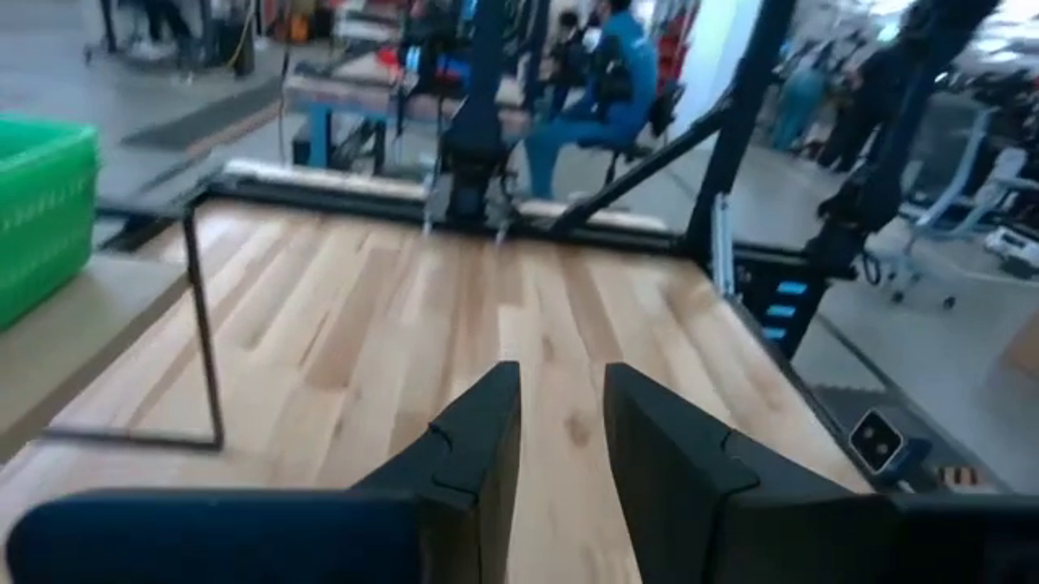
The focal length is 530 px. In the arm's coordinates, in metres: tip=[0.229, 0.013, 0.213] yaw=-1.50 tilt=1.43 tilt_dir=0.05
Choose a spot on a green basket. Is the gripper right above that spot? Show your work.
Green basket: pixel (49, 151)
Where the gripper would land: below the picture
Gap right in the picture: about -0.216 m
Gap up in the picture: about 0.141 m
Picture right, in the arm's axes = (cos(yaw), sin(yaw)) = (cos(-1.50), sin(-1.50)) = (0.071, -0.997)
Picture up, in the arm's axes = (-sin(yaw), cos(yaw)) = (0.997, 0.071)
Move = gap right * picture right + gap up * picture up = -0.216 * (0.071, -0.997) + 0.141 * (0.997, 0.071) = (0.125, 0.225) m
Goal = tip + move = (0.229, 0.013) + (0.125, 0.225) = (0.354, 0.238) m
Distance to move = sqrt(0.125^2 + 0.225^2) = 0.257 m
Lined up (within 0.02 m)? 0.257 >= 0.02, so no
